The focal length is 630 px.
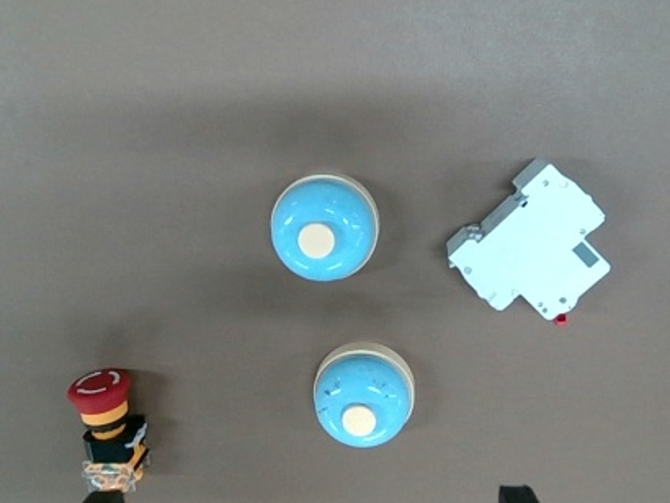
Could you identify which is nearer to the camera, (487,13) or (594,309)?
(487,13)

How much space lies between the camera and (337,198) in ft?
1.144

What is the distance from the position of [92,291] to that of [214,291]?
0.269 ft

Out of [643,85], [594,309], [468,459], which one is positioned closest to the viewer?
[643,85]

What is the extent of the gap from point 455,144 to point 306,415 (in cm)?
19.9

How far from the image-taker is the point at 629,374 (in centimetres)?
38.3

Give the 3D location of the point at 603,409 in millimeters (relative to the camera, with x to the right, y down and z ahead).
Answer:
(170, 100, 390)

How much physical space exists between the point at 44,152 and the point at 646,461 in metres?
0.426

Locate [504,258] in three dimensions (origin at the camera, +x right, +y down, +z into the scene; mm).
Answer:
(92, 4, 340)

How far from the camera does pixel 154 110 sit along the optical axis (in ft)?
1.240

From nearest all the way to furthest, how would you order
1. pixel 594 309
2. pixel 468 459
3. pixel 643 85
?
pixel 643 85 < pixel 594 309 < pixel 468 459

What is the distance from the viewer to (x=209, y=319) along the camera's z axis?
408 millimetres

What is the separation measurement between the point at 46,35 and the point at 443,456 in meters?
0.357

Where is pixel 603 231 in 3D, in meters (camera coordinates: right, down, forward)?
(0.156, -0.012, 0.363)

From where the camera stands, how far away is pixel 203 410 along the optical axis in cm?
42.5

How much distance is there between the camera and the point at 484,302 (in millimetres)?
383

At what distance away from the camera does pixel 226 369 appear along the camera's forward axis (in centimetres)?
41.6

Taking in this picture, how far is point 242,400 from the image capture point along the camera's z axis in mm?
420

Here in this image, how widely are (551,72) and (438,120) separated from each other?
66 mm

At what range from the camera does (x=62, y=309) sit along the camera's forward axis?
419 mm

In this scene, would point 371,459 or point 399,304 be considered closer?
point 399,304

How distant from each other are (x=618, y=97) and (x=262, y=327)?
0.820 ft

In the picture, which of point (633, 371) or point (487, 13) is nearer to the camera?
point (487, 13)
